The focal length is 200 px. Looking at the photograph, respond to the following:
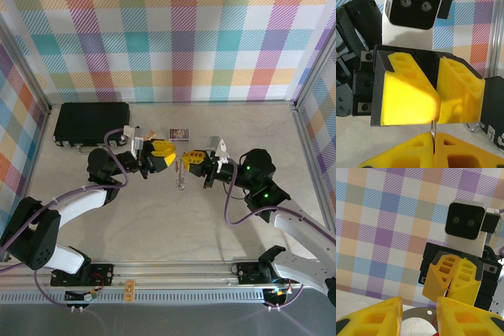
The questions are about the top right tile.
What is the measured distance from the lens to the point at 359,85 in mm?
167

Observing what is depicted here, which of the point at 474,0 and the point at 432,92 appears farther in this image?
the point at 474,0

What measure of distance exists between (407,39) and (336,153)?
0.46 m

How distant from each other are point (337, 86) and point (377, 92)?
0.14m

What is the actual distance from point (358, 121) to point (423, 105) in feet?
1.91

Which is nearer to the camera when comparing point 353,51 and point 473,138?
point 353,51

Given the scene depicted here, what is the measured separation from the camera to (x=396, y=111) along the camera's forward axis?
0.12 meters

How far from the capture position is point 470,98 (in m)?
0.12

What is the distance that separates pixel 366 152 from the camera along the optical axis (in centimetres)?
53.3

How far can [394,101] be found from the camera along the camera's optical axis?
116 mm

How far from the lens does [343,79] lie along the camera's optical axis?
0.26m

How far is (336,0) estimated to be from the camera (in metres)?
0.62

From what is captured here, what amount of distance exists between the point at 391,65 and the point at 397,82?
0.02 metres

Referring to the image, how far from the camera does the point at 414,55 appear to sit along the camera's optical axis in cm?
17.4

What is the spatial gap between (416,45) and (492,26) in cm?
74.2

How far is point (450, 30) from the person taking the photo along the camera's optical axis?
77.2cm

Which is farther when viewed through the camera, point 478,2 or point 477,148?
point 478,2

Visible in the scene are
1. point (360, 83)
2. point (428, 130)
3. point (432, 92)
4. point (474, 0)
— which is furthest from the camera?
point (474, 0)

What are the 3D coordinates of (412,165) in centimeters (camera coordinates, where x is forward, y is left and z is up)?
(7.6, 0.3, -3.0)

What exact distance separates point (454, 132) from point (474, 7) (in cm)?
49.3

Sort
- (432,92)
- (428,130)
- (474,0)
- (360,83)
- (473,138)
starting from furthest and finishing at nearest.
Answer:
(474,0), (428,130), (473,138), (360,83), (432,92)

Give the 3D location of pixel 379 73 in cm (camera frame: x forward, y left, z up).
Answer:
(13.4, 2.7, 0.7)

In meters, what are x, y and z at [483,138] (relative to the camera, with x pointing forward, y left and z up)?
(0.561, -0.179, -0.155)
